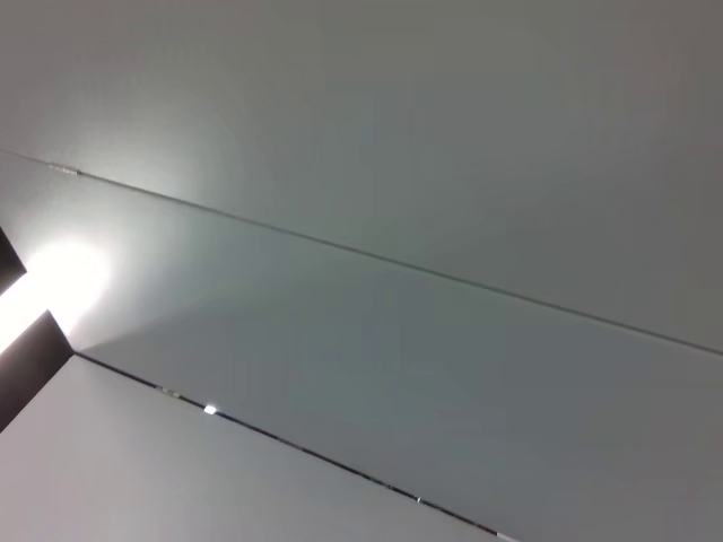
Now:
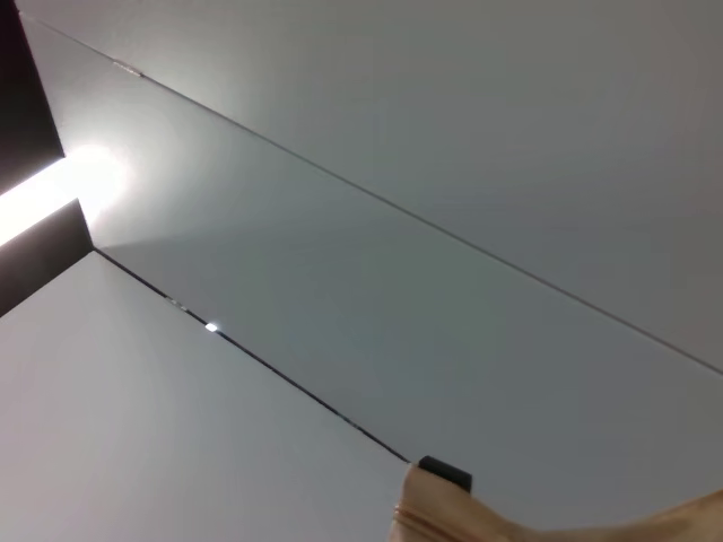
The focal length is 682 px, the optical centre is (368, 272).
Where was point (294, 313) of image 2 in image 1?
[289, 379]
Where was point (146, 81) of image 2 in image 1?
[84, 178]
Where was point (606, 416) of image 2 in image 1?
[633, 425]
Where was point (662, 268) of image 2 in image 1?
[656, 264]
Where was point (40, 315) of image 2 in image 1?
[31, 435]
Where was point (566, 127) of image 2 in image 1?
[521, 139]
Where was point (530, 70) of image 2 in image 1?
[470, 89]
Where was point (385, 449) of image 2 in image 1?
[414, 500]
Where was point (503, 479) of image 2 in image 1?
[542, 508]
